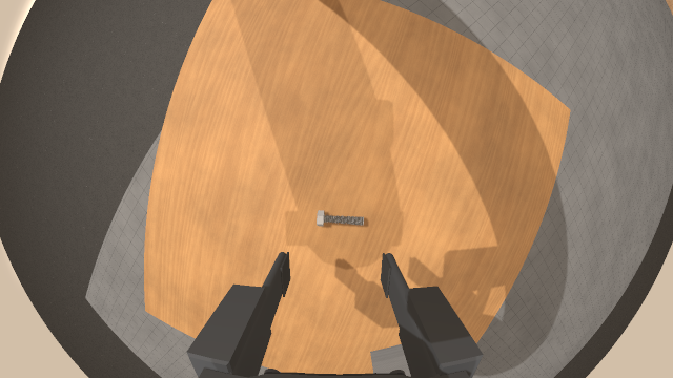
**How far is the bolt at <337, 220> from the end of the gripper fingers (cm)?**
Around 6.0 cm to the bolt at <337, 220>.

